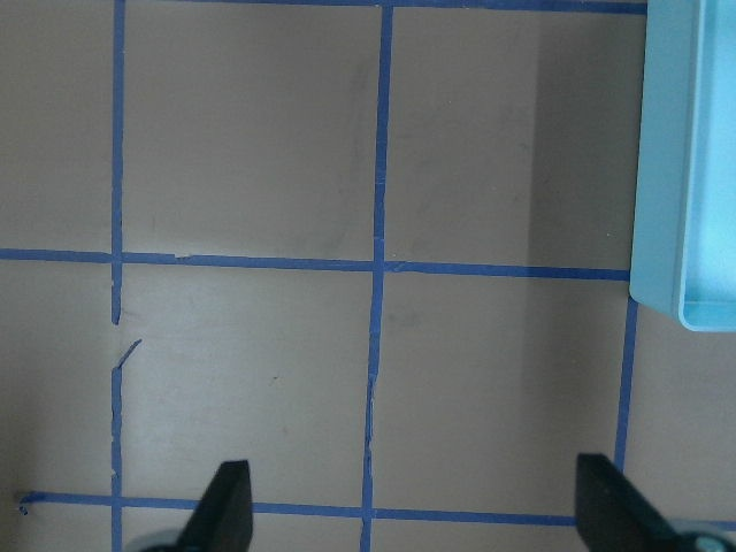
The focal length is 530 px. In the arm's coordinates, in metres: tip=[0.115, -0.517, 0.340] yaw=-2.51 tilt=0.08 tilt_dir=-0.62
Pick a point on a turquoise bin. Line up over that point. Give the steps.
Turquoise bin: at (683, 258)
Spot straight below the gripper: (393, 329)
Error right in the image ~ 0.216 m
Error up in the image ~ 0.063 m
Image right, in the arm's axes = (cos(yaw), sin(yaw)) = (cos(-2.51), sin(-2.51)) = (-0.807, -0.590)
Image up, in the arm's axes = (-sin(yaw), cos(yaw)) = (0.590, -0.807)
Move = error right * image right + error up * image up = 0.216 * (-0.807, -0.590) + 0.063 * (0.590, -0.807) = (-0.137, -0.178) m
Target = tip + move = (0.115, -0.517) + (-0.137, -0.178) = (-0.022, -0.695) m
Distance to move = sqrt((-0.137)**2 + (-0.178)**2) = 0.225 m
Already lined up (within 0.02 m)? 0.225 >= 0.02, so no
